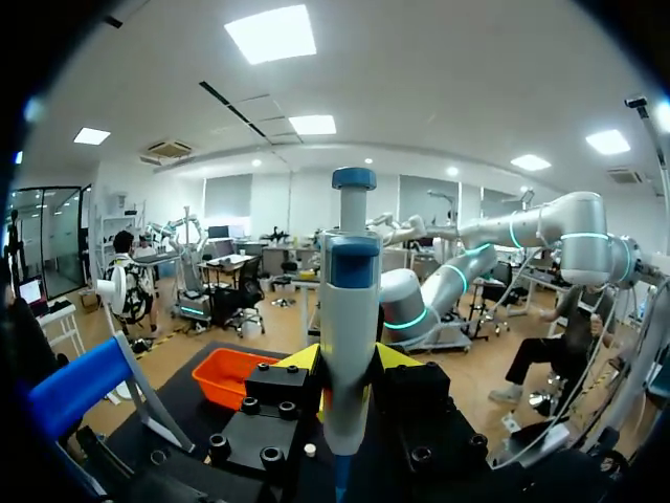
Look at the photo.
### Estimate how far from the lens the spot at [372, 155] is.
Close to 371 cm.

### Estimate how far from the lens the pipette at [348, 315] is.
Close to 8 cm.

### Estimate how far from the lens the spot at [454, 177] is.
Close to 451 cm.

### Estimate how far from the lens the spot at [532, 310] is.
Close to 290 cm.

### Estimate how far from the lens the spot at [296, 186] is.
Close to 494 cm.

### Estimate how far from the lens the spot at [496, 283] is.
Close to 201 cm.

